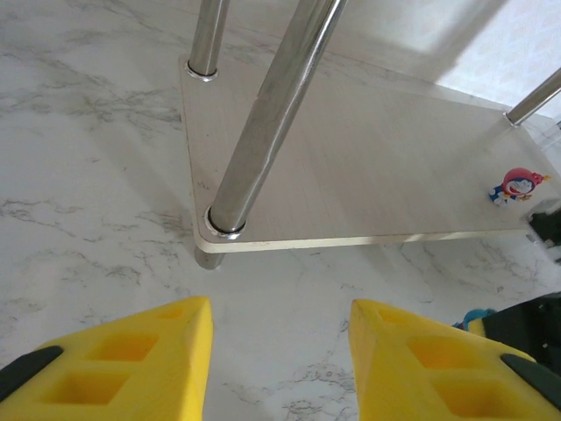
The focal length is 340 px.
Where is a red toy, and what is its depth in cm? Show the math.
Pixel: (515, 186)
Endpoints: (499, 205), (531, 171)
Size in the image = sqrt((531 - 499)^2 + (205 - 171)^2) = 47 px
True size ≈ 4.6 cm
Depth = focal length * true size / size in the image = 340 * 4.6 / 47 = 33.3 cm
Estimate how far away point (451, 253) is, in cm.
40.5
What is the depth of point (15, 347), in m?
0.215
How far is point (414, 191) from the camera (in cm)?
33.5
